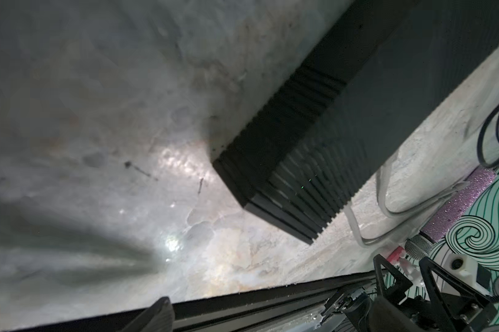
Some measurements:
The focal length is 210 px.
Hey, is the ribbed switch @ (299, 143) within 40 millimetres of your fingertips right now?
no

